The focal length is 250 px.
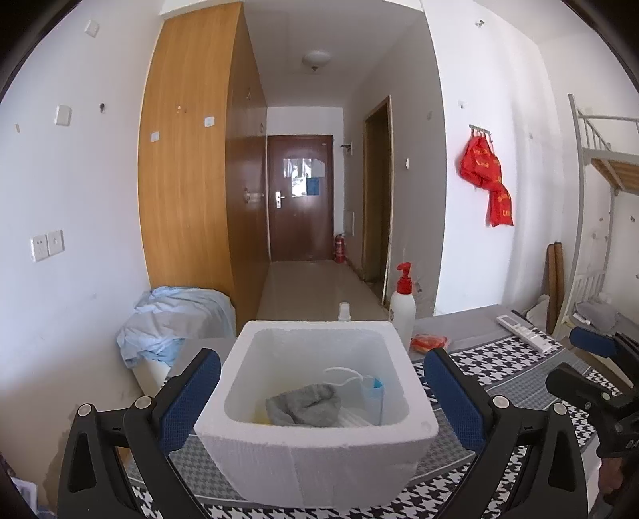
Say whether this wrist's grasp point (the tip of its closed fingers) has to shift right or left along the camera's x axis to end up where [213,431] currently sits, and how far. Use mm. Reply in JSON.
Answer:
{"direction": "left", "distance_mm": 76}

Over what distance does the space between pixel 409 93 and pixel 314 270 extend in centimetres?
258.1

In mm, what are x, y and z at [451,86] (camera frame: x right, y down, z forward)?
(816, -1209, 1027)

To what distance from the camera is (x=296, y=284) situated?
9.684 ft

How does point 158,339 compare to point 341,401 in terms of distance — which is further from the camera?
point 158,339

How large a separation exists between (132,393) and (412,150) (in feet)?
7.858

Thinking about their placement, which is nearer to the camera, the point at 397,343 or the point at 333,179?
the point at 397,343

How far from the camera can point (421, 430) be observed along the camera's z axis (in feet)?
0.450

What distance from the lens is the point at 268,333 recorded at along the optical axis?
27.8 centimetres

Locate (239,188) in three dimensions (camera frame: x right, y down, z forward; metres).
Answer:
(-0.572, -0.628, 1.576)

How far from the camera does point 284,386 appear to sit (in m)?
0.293

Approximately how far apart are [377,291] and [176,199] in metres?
2.146

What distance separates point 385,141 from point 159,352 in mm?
2789

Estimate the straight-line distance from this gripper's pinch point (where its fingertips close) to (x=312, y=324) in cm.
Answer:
16.1

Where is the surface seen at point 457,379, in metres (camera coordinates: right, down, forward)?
(0.052, 0.039, 0.078)

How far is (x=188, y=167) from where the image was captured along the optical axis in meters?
1.122

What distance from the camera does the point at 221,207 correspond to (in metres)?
1.232

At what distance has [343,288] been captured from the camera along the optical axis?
2.816 meters

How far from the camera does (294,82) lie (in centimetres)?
229.4

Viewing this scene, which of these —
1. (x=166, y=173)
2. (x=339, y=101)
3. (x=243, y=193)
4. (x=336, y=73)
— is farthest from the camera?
(x=339, y=101)

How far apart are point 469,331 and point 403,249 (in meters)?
1.466

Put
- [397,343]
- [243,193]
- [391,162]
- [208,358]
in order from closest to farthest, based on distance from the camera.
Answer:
1. [208,358]
2. [397,343]
3. [243,193]
4. [391,162]

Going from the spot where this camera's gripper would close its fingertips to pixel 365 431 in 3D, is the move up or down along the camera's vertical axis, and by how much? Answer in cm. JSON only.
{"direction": "down", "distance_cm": 7.0}

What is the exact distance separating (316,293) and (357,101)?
99.80 inches

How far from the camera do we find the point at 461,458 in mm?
224

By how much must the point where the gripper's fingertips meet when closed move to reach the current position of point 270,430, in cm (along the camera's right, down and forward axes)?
(-3.5, 7.0, 1.3)

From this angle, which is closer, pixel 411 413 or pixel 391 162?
pixel 411 413
